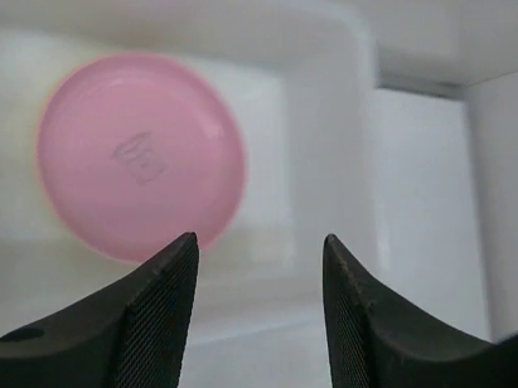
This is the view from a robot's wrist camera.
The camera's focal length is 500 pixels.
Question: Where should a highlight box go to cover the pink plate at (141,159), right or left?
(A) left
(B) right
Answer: A

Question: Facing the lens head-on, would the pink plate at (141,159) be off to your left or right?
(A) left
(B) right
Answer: B

